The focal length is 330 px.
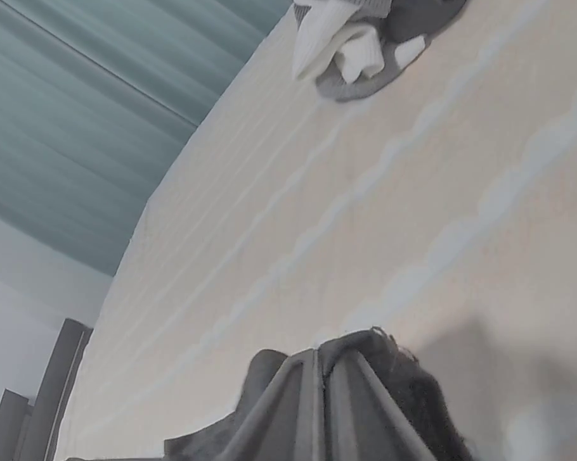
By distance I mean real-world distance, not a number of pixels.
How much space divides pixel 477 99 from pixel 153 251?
2.482ft

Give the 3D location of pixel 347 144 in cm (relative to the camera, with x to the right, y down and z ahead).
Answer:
(4.4, -6.4, 23.8)

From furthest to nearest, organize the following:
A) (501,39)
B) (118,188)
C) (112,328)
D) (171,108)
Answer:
(118,188)
(171,108)
(112,328)
(501,39)

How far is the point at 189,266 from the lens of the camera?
447 millimetres

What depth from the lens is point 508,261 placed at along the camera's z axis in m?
0.105

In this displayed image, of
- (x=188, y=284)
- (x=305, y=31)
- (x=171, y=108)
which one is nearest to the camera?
(x=305, y=31)

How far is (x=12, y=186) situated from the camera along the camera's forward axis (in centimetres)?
183.3

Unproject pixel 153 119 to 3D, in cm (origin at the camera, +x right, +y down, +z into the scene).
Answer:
(-71.2, -56.0, 158.9)

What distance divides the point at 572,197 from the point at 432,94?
11.5 cm

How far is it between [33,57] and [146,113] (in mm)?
695

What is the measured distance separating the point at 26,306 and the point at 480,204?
2.776 m

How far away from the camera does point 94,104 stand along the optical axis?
151.2 centimetres

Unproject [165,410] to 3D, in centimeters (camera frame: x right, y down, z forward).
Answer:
(-12.2, 17.8, 30.0)

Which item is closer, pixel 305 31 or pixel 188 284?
pixel 305 31

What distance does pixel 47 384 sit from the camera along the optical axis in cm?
185.3

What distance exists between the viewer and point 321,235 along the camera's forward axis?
0.701ft

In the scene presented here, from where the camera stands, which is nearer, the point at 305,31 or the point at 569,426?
the point at 569,426

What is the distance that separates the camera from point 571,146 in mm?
95

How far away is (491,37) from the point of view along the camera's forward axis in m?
0.149

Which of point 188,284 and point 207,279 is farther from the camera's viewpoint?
point 188,284

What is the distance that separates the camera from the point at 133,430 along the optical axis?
0.353 m

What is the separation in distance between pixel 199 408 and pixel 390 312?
188 millimetres

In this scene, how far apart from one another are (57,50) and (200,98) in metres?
0.792
